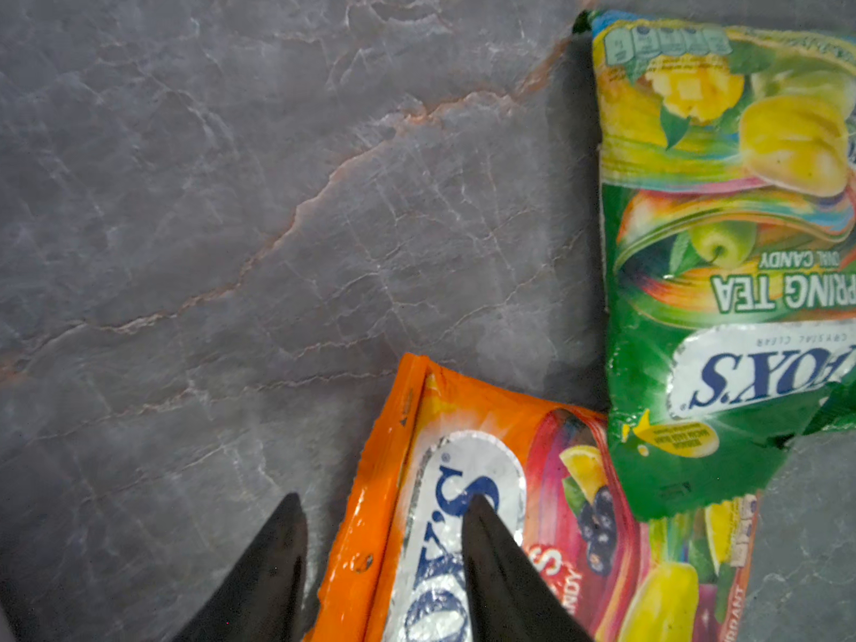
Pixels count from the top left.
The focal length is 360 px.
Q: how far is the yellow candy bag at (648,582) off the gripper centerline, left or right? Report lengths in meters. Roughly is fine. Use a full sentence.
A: The horizontal offset in the image from the tool tip to the yellow candy bag at (648,582) is 0.09 meters to the right.
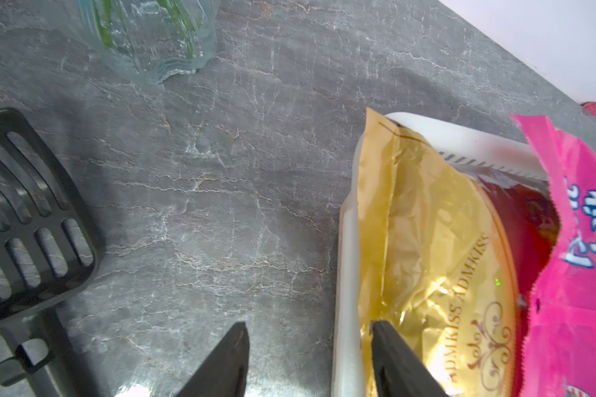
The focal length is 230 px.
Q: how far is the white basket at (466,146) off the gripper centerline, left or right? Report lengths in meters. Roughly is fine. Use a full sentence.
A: The horizontal offset in the image from the tool tip to the white basket at (466,146) is 0.11 meters to the right.
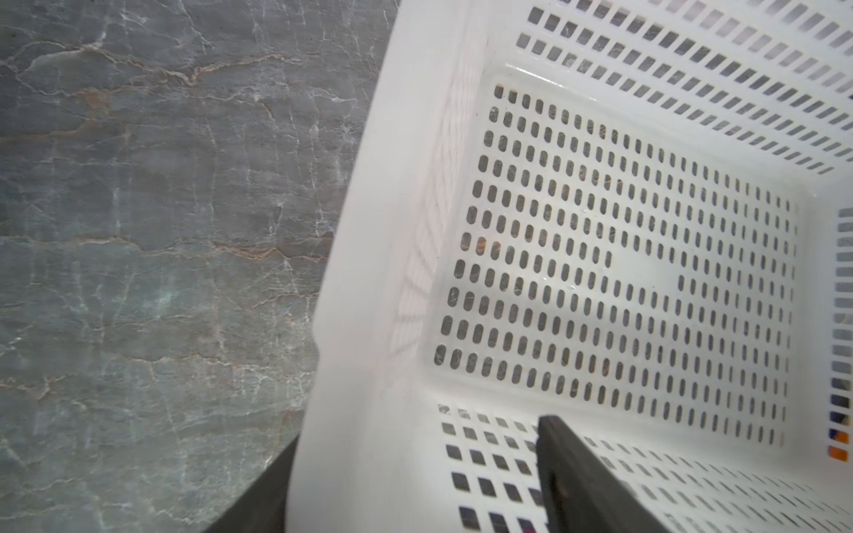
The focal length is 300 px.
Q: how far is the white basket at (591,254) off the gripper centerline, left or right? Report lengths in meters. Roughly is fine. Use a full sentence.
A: The horizontal offset in the image from the tool tip to the white basket at (591,254) is 0.10 meters to the right.
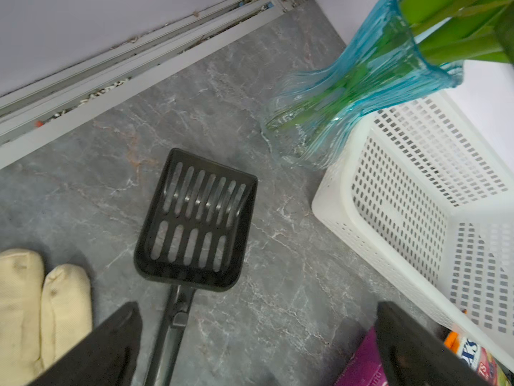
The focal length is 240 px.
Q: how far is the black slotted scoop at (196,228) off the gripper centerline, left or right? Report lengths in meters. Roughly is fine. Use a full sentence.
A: The horizontal offset in the image from the tool tip to the black slotted scoop at (196,228) is 0.06 meters to the left.
